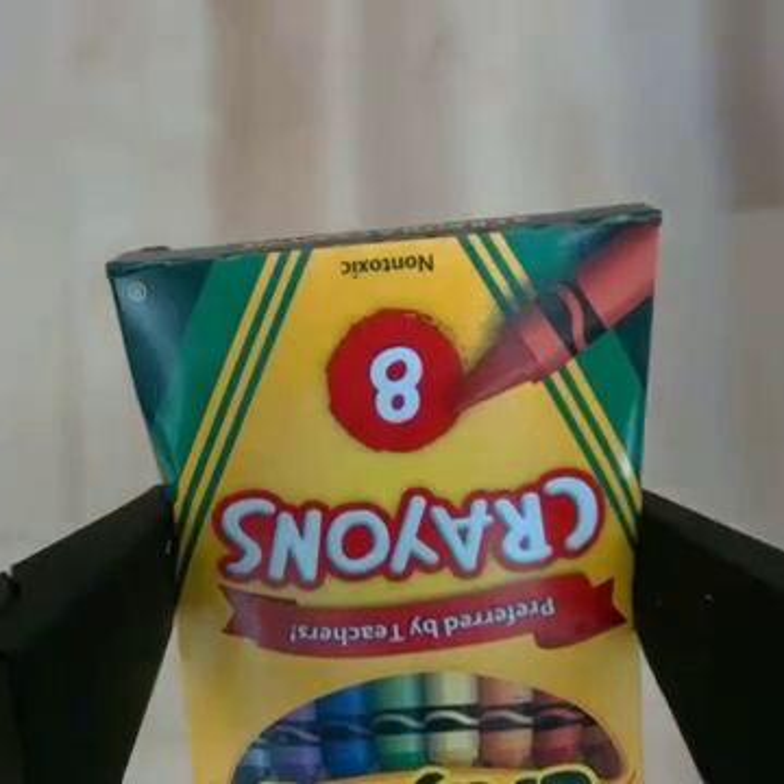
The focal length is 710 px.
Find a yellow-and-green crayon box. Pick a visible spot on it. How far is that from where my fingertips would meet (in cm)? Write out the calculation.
Where the fingertips would meet: at (402, 516), depth ≈ 10.9 cm
Yellow-and-green crayon box: at (401, 501), depth ≈ 9.1 cm
Ahead = object depth - fingertip depth = 9.1 - 10.9 = -1.8 cm
Right of the fingertips ≈ -0.2 cm
Down from the fingertips ≈ -0.5 cm
Straight-line distance = √(ahead² + right² + down²) = √((-1.8)² + (-0.2)² + (-0.5)²) = 1.9 cm
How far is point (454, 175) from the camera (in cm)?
23.2
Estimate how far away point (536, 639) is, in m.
0.10
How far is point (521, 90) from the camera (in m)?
0.24
